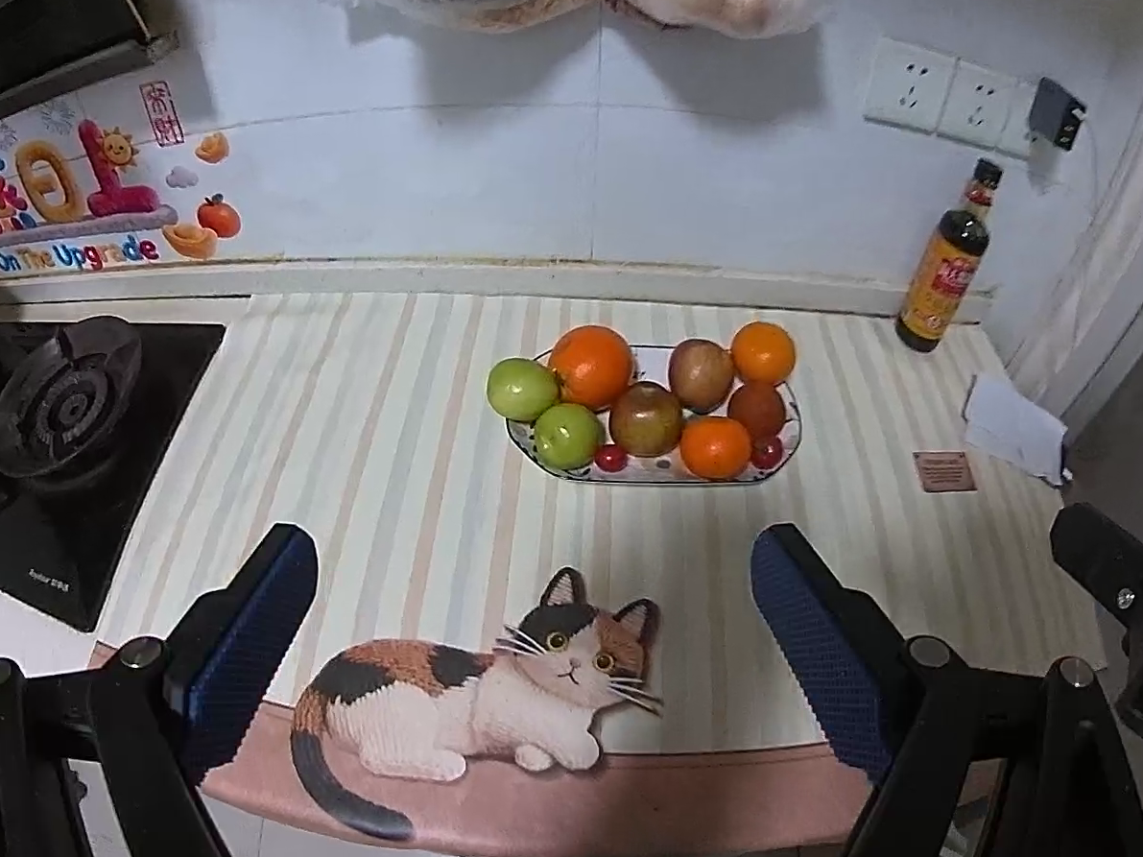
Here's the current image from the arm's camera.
If the sauce bottle at (961,237) and the small orange at (764,349) were swept rightward together in the camera's view, which of the sauce bottle at (961,237) or the small orange at (764,349) would be at the back, liable to be bumped from behind? Return JSON.
Answer: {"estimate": "the small orange"}
If the green fruit at (518,389) is nudged a bit to the left in the camera view, does the horizontal gap between it and the sauce bottle at (961,237) shrink? Return JSON.
Answer: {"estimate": "no"}
Would pushing the green fruit at (518,389) to the right, as seen from the camera, move it toward the small orange at (764,349)? Return JSON.
Answer: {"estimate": "yes"}
